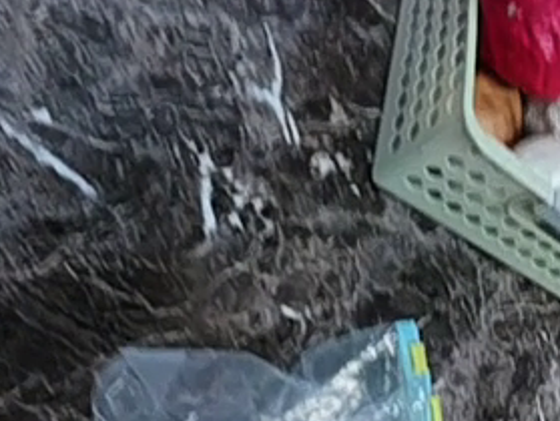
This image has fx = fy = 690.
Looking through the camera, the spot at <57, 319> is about 25.7 centimetres away.
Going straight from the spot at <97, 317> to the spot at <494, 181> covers 19.7 centimetres.
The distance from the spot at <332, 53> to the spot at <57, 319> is 22.0 centimetres.
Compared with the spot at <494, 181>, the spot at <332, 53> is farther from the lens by 6.0 centimetres.
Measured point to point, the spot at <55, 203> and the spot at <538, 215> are 23.8 centimetres apart.
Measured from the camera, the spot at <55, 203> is 27.3 centimetres away.
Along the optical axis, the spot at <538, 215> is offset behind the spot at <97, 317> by 7.7 centimetres.
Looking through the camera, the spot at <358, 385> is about 30.0 centimetres away.
